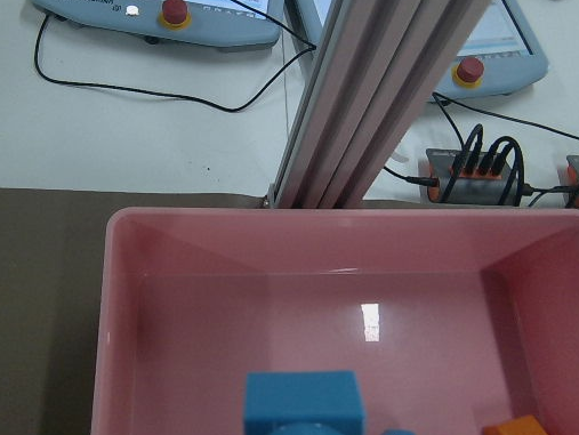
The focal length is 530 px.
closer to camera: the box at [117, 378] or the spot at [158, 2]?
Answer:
the box at [117, 378]
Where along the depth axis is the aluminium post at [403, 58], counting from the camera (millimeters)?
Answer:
around 262mm
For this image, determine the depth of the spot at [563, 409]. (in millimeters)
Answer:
around 392mm
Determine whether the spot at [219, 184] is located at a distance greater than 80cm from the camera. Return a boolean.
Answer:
false
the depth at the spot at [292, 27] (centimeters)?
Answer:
around 67.0cm
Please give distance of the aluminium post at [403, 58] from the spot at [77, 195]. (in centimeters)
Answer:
around 28.5cm
